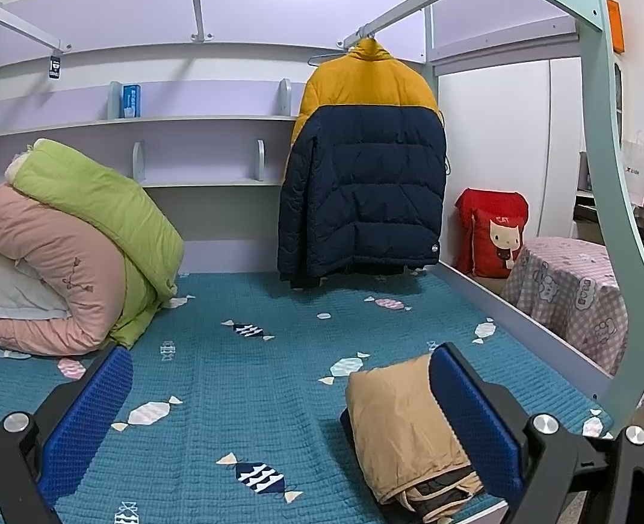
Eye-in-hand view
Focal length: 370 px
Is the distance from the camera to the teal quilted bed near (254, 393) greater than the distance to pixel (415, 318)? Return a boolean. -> False
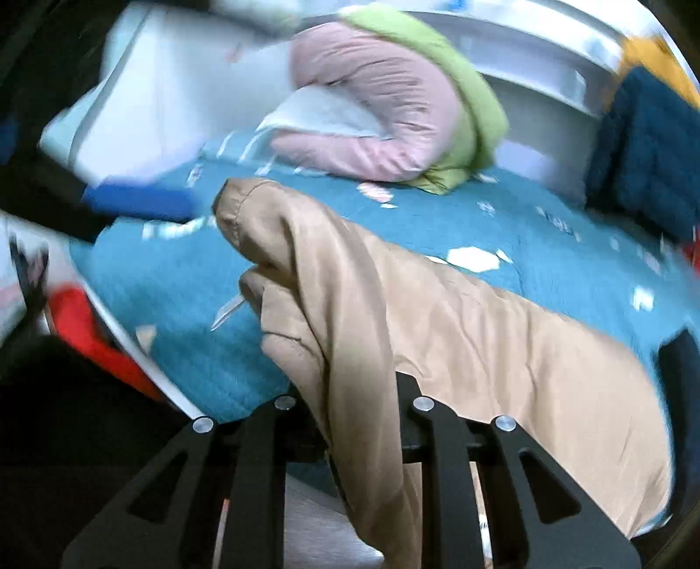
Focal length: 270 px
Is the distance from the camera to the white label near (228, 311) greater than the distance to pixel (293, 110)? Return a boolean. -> False
